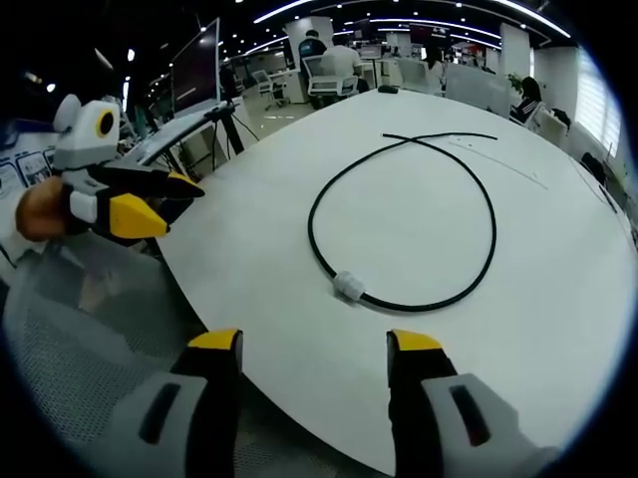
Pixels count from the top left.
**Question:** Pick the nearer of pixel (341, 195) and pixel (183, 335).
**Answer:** pixel (183, 335)

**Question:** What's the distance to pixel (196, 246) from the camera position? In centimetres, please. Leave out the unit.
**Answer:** 29.7

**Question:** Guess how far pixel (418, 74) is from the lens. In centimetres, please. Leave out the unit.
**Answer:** 139.6

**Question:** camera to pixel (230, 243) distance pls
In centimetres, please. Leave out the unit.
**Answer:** 28.7

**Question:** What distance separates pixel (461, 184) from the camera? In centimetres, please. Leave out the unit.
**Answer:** 29.1

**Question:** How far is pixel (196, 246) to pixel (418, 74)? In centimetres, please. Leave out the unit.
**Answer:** 228.7

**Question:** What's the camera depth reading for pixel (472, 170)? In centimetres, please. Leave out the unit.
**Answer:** 30.6

